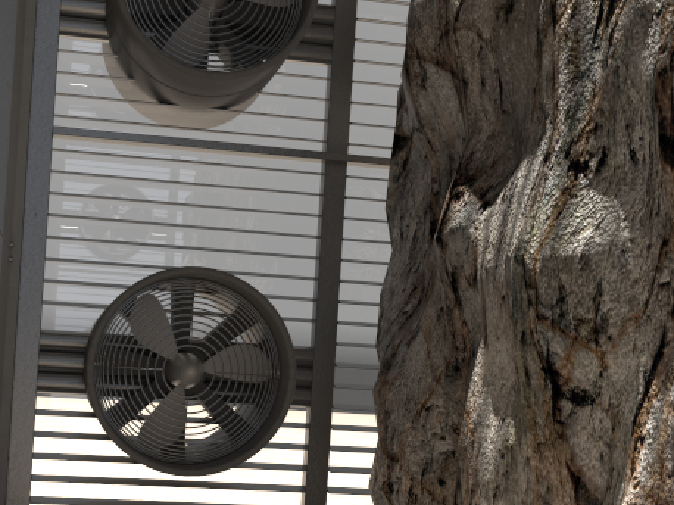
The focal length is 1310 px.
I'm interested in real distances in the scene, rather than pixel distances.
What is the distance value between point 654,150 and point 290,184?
21.0 ft

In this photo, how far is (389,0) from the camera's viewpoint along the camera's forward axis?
11.8 meters

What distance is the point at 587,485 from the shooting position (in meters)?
5.97

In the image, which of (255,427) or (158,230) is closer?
(255,427)

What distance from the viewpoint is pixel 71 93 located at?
11.4m

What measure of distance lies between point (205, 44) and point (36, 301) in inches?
101

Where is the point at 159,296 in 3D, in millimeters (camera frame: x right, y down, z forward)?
(-1394, 349, 10259)

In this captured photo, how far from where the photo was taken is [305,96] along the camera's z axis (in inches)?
457

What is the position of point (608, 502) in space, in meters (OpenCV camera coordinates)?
(1.21, 1.11, 5.73)

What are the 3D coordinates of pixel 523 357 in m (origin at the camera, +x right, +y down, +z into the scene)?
(0.92, 0.52, 6.41)

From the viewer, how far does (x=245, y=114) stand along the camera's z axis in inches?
454

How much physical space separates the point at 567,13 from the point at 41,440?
6407mm

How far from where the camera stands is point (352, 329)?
38.5ft

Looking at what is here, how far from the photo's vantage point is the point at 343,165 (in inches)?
460

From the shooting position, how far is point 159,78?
34.9ft

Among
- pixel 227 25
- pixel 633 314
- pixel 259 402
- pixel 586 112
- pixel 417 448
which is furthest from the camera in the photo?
pixel 259 402

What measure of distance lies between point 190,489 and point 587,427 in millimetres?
6001

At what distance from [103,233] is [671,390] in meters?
7.10

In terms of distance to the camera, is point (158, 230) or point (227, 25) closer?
point (227, 25)

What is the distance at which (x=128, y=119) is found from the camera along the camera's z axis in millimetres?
11450

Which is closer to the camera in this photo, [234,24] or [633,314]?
[633,314]

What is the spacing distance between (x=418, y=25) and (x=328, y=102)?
276 cm

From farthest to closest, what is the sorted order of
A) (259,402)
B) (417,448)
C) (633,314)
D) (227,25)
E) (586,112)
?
(259,402) > (227,25) > (417,448) > (586,112) > (633,314)
